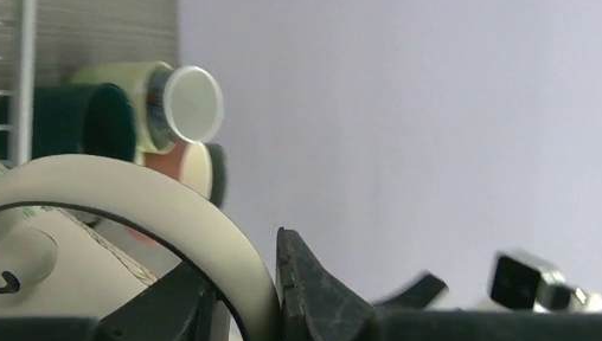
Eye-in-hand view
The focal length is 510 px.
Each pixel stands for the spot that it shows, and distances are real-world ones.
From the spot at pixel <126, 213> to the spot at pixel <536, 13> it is 28 inches.
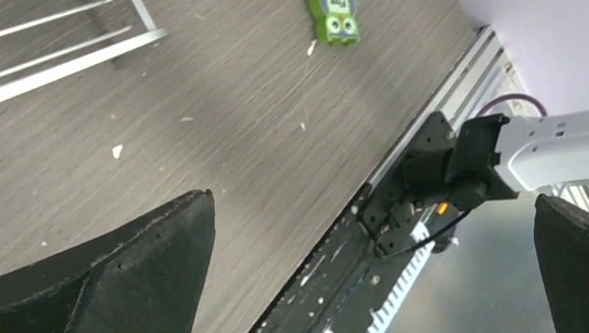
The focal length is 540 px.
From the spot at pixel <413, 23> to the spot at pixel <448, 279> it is 13 inches.
